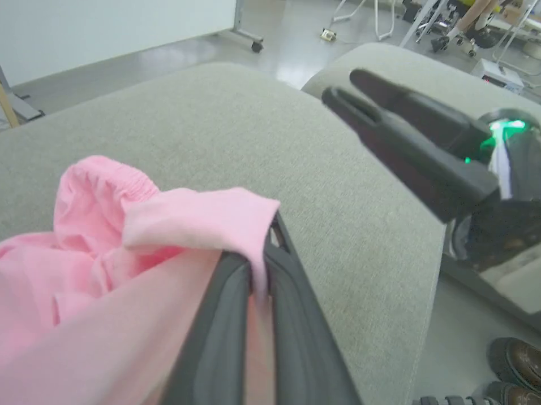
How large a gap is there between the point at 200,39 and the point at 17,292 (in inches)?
61.67

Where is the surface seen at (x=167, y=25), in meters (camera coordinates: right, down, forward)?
(-0.425, -0.735, 1.062)

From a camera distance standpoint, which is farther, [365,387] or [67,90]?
[67,90]

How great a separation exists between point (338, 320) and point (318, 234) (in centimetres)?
8.5

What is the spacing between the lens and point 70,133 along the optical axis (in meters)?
0.28

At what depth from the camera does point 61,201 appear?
7.31 inches

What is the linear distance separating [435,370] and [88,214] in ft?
2.36

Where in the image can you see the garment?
(113, 236)

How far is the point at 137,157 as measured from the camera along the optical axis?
0.28 m

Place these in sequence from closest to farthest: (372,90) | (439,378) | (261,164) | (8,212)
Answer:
(372,90), (8,212), (261,164), (439,378)

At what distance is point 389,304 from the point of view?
0.27 m

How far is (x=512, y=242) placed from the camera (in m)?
0.12

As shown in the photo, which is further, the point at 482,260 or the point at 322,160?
the point at 322,160

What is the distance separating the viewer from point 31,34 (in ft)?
2.31

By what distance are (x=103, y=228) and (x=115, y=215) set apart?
0.01 m

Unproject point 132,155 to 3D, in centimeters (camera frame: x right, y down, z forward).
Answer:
(-14.9, -5.1, 28.3)

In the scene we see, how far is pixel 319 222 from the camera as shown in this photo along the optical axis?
0.30 m

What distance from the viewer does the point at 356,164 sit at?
1.296 ft
